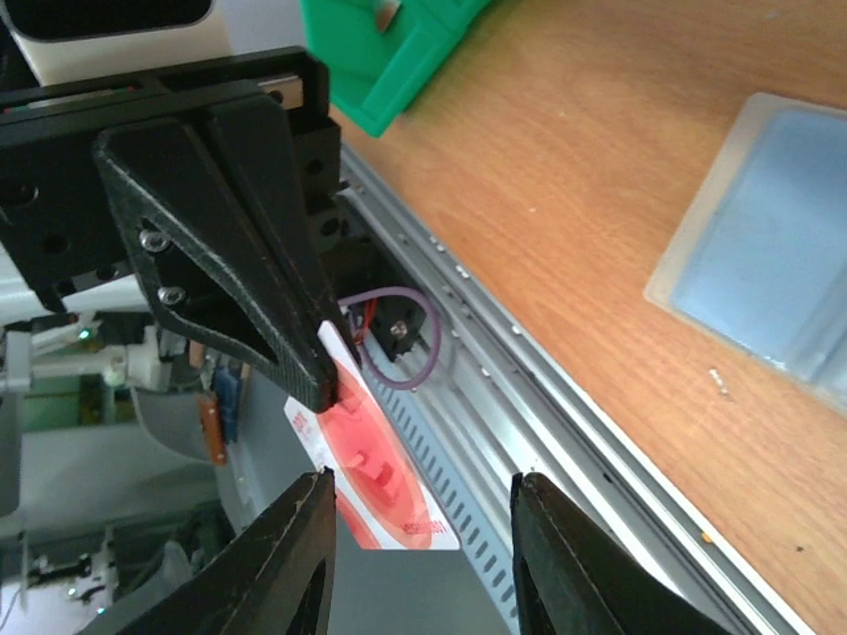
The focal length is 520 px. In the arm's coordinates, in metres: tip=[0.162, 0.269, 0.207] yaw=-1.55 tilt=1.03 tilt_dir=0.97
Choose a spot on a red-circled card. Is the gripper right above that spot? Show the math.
Red-circled card: at (389, 508)
Spot straight below the gripper: (816, 415)
Error right in the image ≈ -0.022 m
Error up in the image ≈ -0.009 m
Image right, in the arm's axes = (cos(yaw), sin(yaw)) = (cos(-1.55), sin(-1.55)) = (0.021, -1.000)
Image up, in the arm's axes = (-sin(yaw), cos(yaw)) = (1.000, 0.021)
Move = error right × image right + error up × image up = -0.022 × (0.021, -1.000) + (-0.009) × (1.000, 0.021) = (-0.009, 0.022) m
Goal = tip + move = (0.162, 0.269) + (-0.009, 0.022) = (0.153, 0.291) m
Length of the move = √((-0.009)² + 0.022²) = 0.024 m
Lined up (within 0.02 m)? 0.024 ≥ 0.02, so no
